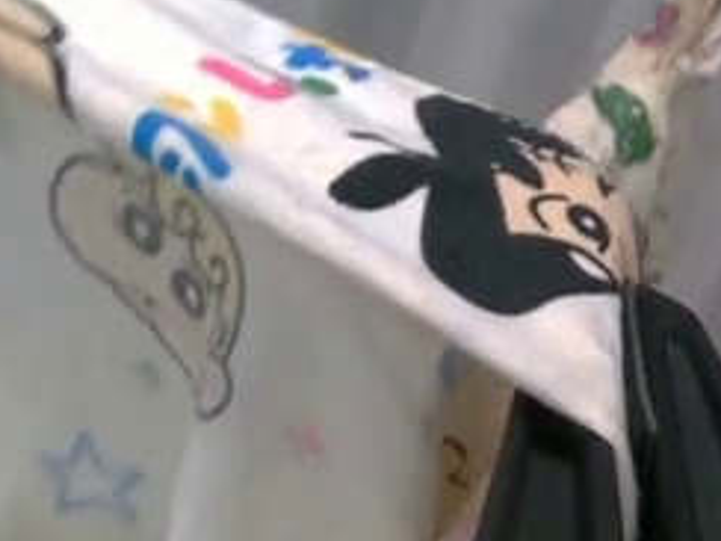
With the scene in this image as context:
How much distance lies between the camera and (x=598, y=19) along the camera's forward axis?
117.2cm

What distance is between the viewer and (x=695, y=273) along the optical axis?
1195 mm

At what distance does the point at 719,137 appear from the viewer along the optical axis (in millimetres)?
1130

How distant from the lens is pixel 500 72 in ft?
4.17

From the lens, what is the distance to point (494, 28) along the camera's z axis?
125.4 cm
